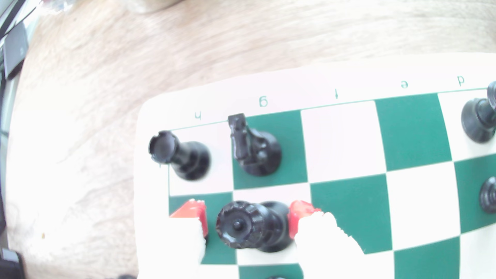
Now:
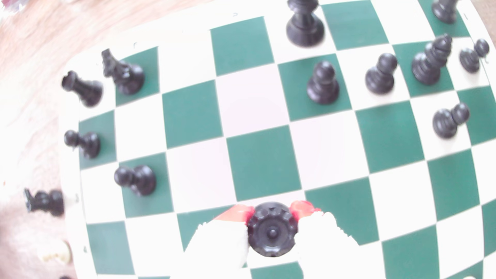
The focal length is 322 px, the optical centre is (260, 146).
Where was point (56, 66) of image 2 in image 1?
[126, 102]
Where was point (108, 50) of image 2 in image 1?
[242, 119]
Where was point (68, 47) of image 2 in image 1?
[144, 77]
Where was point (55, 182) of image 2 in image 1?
[127, 265]
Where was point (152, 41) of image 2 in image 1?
[290, 101]
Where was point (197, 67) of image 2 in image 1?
[361, 152]
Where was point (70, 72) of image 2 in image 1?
[162, 133]
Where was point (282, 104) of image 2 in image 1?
[455, 212]
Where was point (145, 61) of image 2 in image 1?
[281, 129]
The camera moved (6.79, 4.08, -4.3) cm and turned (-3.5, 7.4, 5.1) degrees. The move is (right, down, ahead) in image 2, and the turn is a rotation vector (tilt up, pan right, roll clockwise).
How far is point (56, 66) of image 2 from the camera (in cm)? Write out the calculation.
Same point in image 1: (126, 102)
Lens distortion: too large to triangulate
Estimated depth: about 21.9 cm
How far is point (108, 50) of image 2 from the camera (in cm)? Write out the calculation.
Same point in image 1: (242, 119)
Lens distortion: too large to triangulate
Estimated depth: about 16.6 cm
